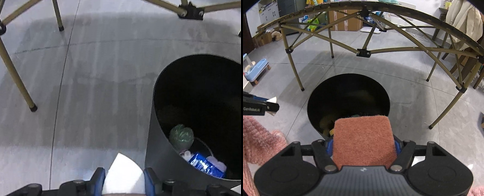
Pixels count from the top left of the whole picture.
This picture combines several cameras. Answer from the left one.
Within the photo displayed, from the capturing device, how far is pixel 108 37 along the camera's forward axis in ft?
2.653

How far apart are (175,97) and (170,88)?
44 mm

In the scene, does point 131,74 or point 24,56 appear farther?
point 24,56

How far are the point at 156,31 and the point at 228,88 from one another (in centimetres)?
54.3

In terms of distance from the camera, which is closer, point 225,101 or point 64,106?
point 225,101

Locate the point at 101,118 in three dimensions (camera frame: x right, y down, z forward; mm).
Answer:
(-55, 59, 583)

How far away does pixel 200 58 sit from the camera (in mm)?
332

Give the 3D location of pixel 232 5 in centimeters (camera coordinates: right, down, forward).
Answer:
(21.4, -18.6, 32.6)

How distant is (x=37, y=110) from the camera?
2.001ft

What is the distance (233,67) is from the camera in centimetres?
32.5

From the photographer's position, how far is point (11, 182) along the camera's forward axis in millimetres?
472

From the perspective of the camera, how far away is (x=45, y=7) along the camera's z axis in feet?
3.364

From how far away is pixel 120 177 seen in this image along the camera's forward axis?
13.4cm

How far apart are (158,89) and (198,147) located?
0.948 ft

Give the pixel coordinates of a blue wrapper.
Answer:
[200,162]

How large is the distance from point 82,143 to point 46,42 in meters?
0.506

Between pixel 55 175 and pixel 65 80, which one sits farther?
pixel 65 80

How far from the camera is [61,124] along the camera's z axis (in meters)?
0.575
